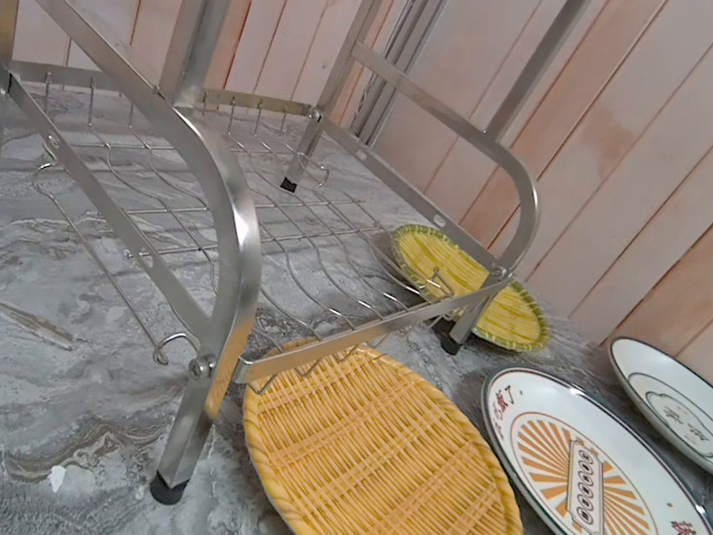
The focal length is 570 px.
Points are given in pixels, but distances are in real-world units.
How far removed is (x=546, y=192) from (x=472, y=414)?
0.435 meters

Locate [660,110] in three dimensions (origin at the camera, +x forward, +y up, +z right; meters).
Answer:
(0.729, 0.164, 0.341)

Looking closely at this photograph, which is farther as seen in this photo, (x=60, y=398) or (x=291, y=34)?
(x=291, y=34)

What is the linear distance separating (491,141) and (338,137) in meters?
0.151

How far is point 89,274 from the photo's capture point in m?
0.348

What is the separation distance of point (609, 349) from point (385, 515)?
16.43 inches

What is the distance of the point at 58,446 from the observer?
24.7 cm

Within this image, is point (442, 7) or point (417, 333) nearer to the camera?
point (417, 333)

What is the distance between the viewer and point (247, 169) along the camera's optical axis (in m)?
0.593

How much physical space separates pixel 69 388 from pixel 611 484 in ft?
1.329

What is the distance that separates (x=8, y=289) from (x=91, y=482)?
127 millimetres

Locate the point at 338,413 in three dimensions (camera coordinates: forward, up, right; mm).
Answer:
(349, -86, -13)

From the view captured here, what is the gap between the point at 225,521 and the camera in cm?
26.4

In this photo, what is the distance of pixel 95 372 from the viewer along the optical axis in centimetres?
29.1

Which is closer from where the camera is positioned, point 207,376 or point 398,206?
point 207,376

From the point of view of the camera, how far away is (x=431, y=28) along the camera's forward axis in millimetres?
877

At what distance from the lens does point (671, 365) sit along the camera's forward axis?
69.8 cm

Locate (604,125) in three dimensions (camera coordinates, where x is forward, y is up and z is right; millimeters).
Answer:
(763, 157, 295)

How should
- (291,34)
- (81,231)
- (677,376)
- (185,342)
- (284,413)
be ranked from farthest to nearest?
(291,34) > (677,376) > (81,231) > (185,342) > (284,413)

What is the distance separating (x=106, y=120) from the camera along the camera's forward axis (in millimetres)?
520

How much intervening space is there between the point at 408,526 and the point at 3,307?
0.250 m

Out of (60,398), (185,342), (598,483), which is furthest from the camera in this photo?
(598,483)

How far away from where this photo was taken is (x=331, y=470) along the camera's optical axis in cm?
31.1
